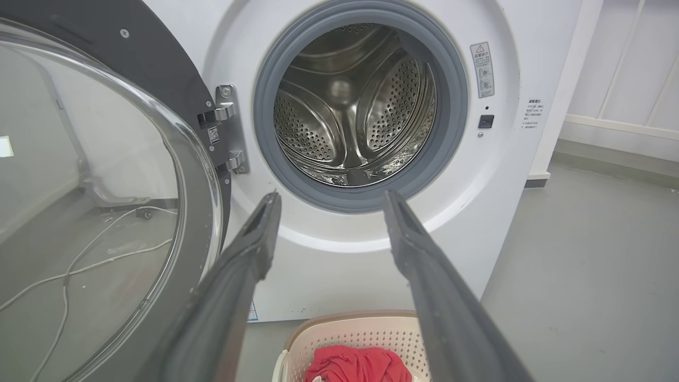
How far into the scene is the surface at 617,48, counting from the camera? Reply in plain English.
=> Maybe 1.252 metres.
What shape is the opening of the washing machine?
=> Round
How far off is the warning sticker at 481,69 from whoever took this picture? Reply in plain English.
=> About 0.395 metres.
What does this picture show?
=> It shows an open, empty front-loading washing machine seen past two dark gripper fingers, with a basket holding red cloth below it.
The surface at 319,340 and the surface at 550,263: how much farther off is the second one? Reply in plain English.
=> Roughly 0.298 metres.
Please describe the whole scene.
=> A white front-loading washer stands on a grey floor with its door swung open to the left, showing an empty metal drum. Two dark gripper fingers reach in from the bottom of the view, and between them is a light-coloured basket with red fabric inside. A pale wall is visible on the right, and a white cable can be seen through the clear door on the left.
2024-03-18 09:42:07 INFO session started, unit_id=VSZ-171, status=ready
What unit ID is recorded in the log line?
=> The unit ID in the log line is VSZ-171.
